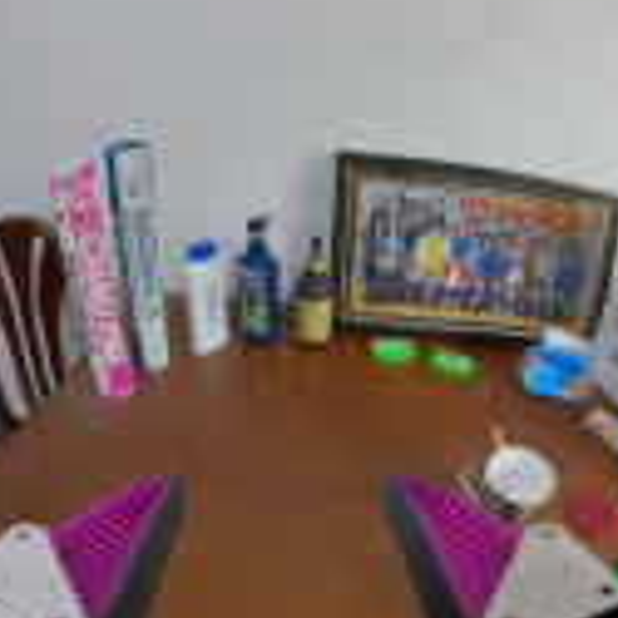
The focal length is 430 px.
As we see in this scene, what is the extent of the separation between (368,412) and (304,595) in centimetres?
32.9

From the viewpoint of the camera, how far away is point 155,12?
0.679m

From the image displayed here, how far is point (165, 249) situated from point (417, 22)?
0.728 meters

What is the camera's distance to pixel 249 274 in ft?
2.482

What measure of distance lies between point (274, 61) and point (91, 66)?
1.335ft

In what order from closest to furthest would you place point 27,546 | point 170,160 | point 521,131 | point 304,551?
1. point 27,546
2. point 304,551
3. point 521,131
4. point 170,160

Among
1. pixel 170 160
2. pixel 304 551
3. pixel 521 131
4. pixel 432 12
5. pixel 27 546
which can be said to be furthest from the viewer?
pixel 170 160

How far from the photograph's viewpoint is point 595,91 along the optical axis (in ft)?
2.128

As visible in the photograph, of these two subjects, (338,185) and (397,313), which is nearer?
(338,185)

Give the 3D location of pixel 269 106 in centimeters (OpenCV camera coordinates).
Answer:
(-7.3, -39.3, 77.2)

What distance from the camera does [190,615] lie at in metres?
0.375

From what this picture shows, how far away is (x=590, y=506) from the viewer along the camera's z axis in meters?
0.484

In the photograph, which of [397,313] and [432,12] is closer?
[432,12]

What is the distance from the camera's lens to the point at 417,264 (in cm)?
82.7

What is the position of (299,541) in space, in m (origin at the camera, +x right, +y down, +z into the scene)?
(-0.009, 0.284, 0.476)

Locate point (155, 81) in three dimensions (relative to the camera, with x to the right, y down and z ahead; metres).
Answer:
(-0.308, -0.469, 0.758)

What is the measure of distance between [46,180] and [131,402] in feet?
2.032

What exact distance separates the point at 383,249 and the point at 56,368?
0.870 meters

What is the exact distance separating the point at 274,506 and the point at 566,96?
0.898 metres

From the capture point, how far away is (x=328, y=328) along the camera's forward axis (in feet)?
2.691

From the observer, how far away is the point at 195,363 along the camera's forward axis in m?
0.781

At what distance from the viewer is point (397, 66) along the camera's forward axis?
70.7 cm

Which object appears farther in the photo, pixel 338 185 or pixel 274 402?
pixel 338 185
